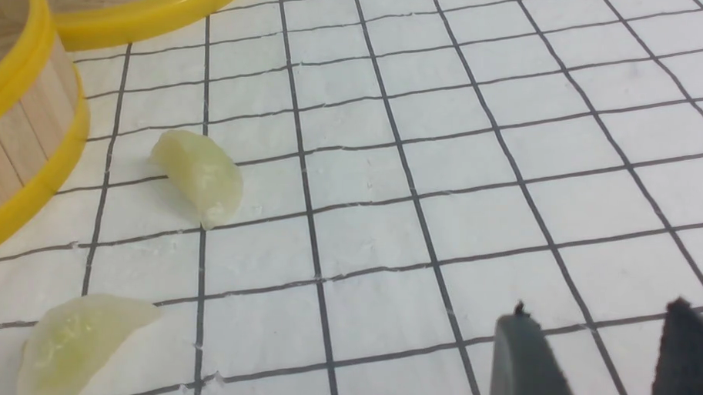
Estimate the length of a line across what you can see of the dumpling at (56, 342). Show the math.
Physical size ≈ 2.7 cm
Opposite edges: (36, 324), (94, 374)
Size in pixels = sqrt((94 - 36)^2 + (374 - 324)^2) = 77 px
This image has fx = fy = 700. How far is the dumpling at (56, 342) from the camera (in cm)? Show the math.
Distance from the camera = focal length * physical size / size in pixels = 700 * 2.7 / 77 = 24.5 cm
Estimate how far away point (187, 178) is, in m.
0.310
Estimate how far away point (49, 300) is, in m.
0.289
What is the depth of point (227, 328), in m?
0.269
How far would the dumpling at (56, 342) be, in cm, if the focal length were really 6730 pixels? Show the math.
Distance from the camera = focal length * physical size / size in pixels = 6730 * 2.7 / 77 = 236.0 cm
